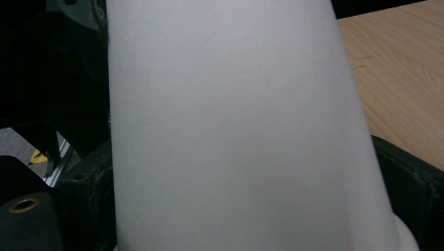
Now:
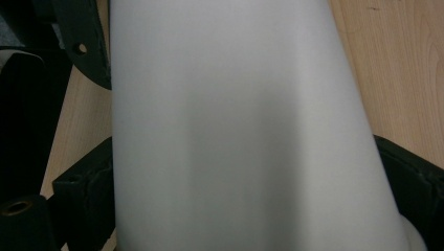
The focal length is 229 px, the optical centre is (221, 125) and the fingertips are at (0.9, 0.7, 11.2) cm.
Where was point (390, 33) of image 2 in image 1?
[385, 77]
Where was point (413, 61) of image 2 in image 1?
[420, 88]
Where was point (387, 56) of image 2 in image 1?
[394, 92]
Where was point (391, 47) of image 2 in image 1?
[393, 85]
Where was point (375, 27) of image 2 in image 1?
[370, 77]
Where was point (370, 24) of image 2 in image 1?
[364, 76]
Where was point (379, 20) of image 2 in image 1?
[370, 71]
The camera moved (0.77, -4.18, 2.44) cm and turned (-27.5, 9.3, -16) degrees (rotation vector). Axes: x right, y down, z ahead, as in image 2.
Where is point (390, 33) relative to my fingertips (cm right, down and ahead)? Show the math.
Same point in image 1: (385, 77)
Lens distortion: small
With the camera's turn undone = (385, 77) rotated by (27.5, -9.3, 16) degrees = (380, 5)
Shift in y = 5 - 33 = -28 px
Pixels from centre = 5 - 125 = -120 px
Depth = (focal length · move down - pixels from centre · move ahead) / shift = (229 · (-4.18) - (-120) · 2.44) / (-28) = (-957.22 - (-292.8)) / (-28) = -664.42 / (-28) = 23.7 cm
Right of the camera ≈ 17.7 cm
Down from the camera ≈ -9.6 cm
From the fingertips = (right, down, depth) - fingertips = (17.7, -9.6, 23.7) - (0.9, 0.7, 11.2) = (16.8, -10.3, 12.5) cm
Is that point where the fingertips would close? no
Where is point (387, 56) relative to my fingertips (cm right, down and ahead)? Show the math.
Same point in image 1: (394, 92)
Lens distortion: small
With the camera's turn undone = (394, 92) rotated by (27.5, -9.3, 16) degrees = (378, 25)
Shift in y = 25 - 56 = -31 px
Pixels from centre = 25 - 125 = -100 px
Depth = (focal length · move down - pixels from centre · move ahead) / shift = (229 · (-4.18) - (-100) · 2.44) / (-31) = (-957.22 - (-244)) / (-31) = -713.22 / (-31) = 23.0 cm
Right of the camera ≈ 16.9 cm
Down from the camera ≈ -7.0 cm
From the fingertips = (right, down, depth) - fingertips = (16.9, -7.0, 23.0) - (0.9, 0.7, 11.2) = (16.0, -7.7, 11.8) cm
Is that point where the fingertips would close? no
